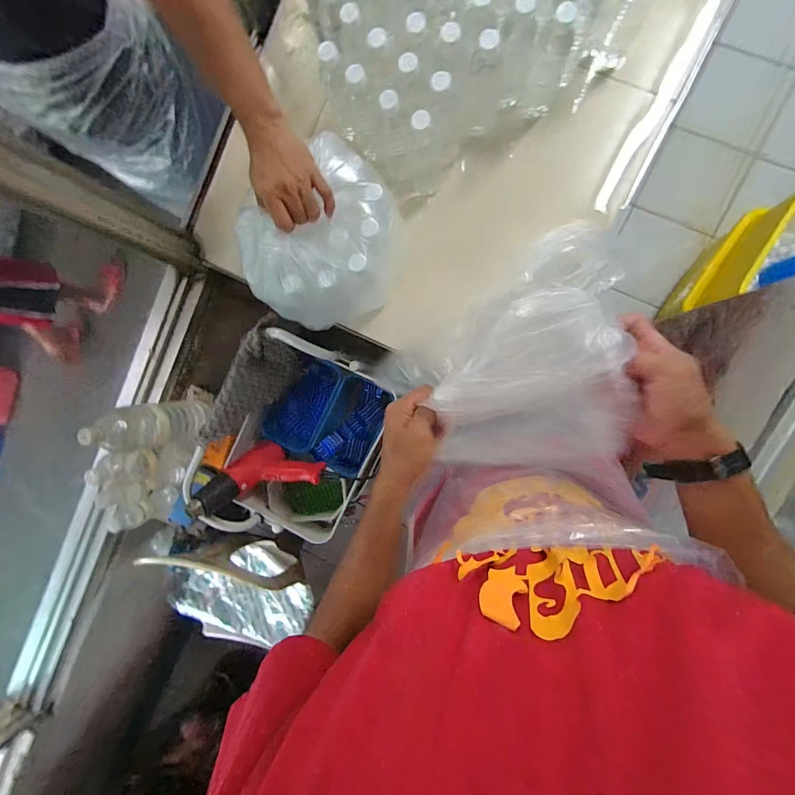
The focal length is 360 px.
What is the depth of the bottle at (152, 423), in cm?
76.2
